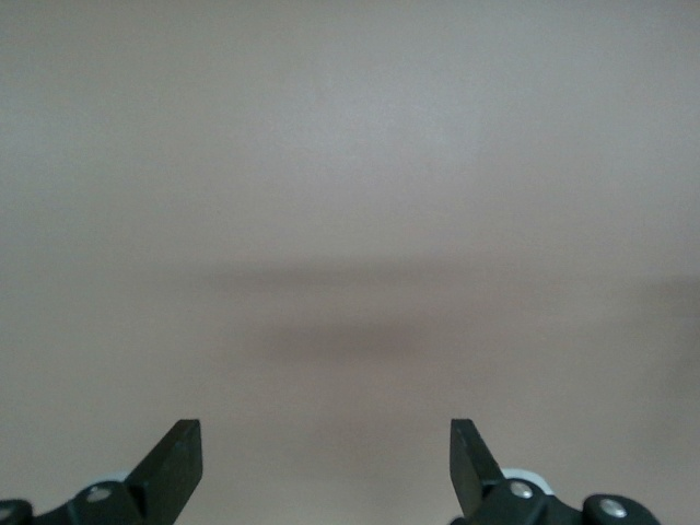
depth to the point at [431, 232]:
0.53 m.
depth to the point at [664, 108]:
0.50 m.
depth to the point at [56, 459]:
0.59 m.
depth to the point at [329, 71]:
0.50 m.
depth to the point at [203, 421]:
0.58 m.
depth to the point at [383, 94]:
0.50 m.
